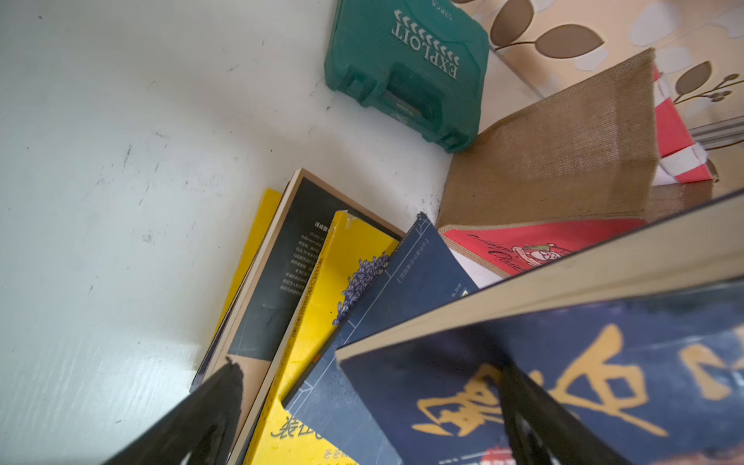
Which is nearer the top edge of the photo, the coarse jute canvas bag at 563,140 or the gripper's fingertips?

The coarse jute canvas bag at 563,140.

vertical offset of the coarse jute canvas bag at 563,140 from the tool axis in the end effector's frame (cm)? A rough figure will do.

Up by 4cm.

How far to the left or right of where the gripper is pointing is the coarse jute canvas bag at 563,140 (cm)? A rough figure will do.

Right by 24cm.

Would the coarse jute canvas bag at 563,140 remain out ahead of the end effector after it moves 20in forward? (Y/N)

N.

